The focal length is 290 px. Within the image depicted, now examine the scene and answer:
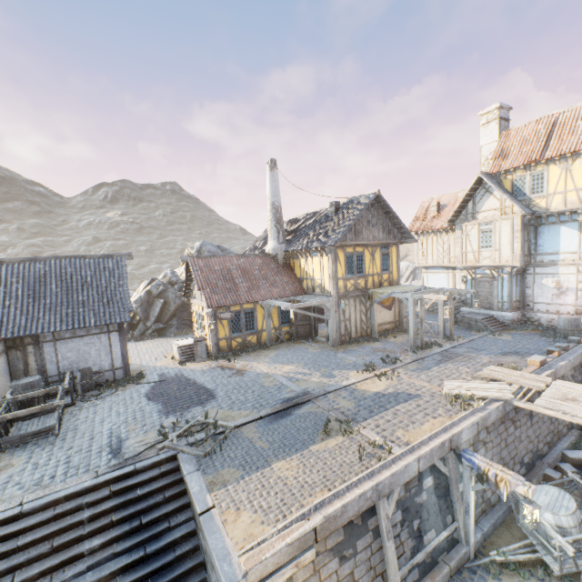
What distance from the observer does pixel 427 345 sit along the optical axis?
1566 centimetres

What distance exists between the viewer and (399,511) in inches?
281

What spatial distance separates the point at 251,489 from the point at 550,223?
829 inches

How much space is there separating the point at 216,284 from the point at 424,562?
46.9 feet

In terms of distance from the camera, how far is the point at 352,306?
1764 cm

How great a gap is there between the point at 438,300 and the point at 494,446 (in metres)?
9.20

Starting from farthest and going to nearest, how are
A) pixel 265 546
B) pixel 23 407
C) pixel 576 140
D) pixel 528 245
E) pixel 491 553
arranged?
pixel 528 245 → pixel 576 140 → pixel 23 407 → pixel 491 553 → pixel 265 546

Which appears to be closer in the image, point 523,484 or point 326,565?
point 326,565

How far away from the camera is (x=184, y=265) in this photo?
2542 cm

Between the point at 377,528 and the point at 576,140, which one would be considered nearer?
the point at 377,528

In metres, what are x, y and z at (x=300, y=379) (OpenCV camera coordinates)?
(0.42, 3.87, 12.70)

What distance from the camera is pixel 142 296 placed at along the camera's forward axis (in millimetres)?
23344

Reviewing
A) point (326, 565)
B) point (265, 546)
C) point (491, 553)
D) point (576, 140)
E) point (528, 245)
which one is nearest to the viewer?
point (265, 546)

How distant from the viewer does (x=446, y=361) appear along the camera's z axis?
13695 millimetres

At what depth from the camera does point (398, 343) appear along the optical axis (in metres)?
17.0

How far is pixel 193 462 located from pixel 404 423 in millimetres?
6207

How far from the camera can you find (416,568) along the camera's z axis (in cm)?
717

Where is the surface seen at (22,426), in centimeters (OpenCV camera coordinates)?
(-926, 465, 1002)

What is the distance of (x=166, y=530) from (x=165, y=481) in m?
1.04

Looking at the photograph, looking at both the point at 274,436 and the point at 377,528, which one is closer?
the point at 377,528

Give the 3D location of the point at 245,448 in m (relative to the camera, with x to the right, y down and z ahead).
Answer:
(-1.27, 4.46, 8.23)

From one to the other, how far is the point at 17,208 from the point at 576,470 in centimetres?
11168

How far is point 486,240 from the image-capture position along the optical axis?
19219 mm
